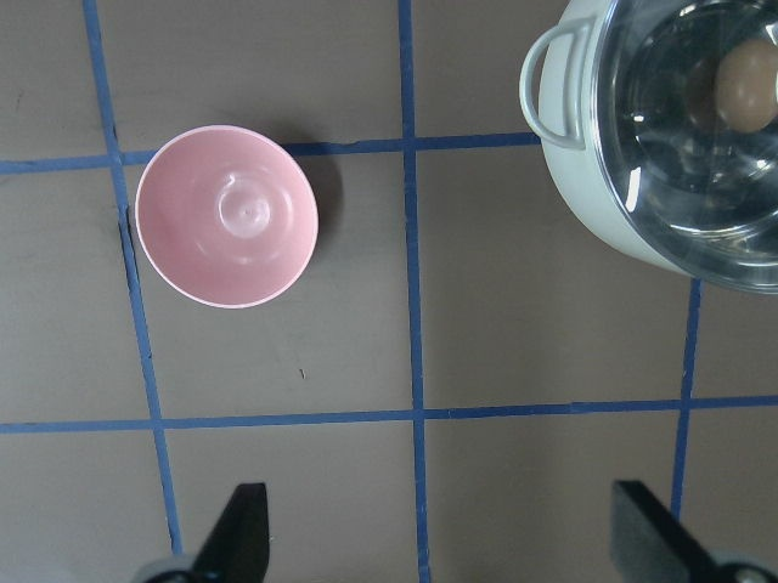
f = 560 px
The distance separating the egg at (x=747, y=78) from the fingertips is 36 centimetres.
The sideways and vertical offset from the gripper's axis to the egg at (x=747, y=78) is 22 centimetres to the right and 17 centimetres up.
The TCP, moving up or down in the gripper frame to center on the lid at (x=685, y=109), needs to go 16 centimetres up.
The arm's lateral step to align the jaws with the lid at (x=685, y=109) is 19 centimetres to the right.
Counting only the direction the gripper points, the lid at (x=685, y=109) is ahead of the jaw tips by 25 centimetres.
